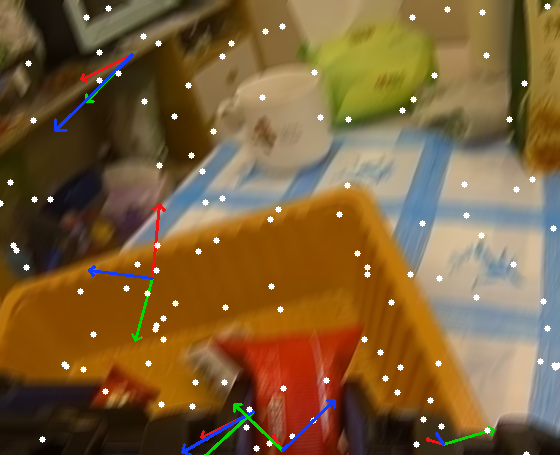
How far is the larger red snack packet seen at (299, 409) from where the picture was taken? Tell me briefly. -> Approximately 4.8 inches.
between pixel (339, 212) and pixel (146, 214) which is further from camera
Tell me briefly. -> Pixel (146, 214) is the farther one.
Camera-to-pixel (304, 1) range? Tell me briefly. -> Around 20.1 inches.
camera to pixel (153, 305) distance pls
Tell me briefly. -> I'd estimate 13.7 inches.
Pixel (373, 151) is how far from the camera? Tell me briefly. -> It's about 19.8 inches away.
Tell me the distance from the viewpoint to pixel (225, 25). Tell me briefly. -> Approximately 48.3 inches.
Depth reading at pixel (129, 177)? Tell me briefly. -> 42.3 inches.
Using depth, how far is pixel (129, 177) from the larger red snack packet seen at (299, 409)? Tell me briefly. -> About 40.3 inches.
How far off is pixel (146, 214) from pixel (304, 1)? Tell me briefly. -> Around 26.2 inches.
